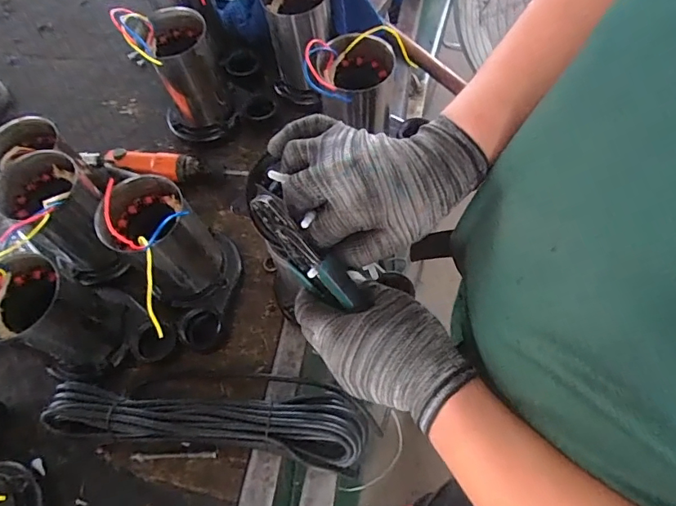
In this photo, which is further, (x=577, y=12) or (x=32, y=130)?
(x=32, y=130)

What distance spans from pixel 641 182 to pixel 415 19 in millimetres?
732

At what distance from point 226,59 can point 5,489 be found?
0.658 meters

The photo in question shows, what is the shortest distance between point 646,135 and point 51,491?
0.656 metres

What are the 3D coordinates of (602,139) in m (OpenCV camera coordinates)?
(0.148, -0.064, 0.266)

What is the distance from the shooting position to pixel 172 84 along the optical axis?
0.729 meters

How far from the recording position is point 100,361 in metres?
0.568

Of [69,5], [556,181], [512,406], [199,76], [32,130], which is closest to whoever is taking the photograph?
[556,181]

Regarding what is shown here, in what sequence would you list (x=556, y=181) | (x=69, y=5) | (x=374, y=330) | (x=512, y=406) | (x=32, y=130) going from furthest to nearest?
(x=69, y=5) > (x=32, y=130) > (x=374, y=330) > (x=512, y=406) > (x=556, y=181)

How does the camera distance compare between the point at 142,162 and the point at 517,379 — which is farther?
the point at 142,162

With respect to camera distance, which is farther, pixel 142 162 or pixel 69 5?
pixel 69 5

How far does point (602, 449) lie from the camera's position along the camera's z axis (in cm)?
27.4

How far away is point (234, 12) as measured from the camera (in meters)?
0.770

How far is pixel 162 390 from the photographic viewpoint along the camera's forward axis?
577 mm

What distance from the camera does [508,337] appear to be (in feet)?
1.025

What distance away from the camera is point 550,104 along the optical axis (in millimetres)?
327

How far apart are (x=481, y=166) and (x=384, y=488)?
106.0cm

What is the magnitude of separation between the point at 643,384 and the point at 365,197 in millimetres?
199

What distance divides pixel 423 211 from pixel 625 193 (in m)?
0.143

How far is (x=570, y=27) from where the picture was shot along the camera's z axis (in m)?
0.345

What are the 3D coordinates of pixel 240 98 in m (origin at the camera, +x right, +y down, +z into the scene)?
(-0.149, -0.238, 0.729)

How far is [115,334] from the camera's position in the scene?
58.2cm

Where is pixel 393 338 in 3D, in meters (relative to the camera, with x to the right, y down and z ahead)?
(0.043, 0.065, 0.364)
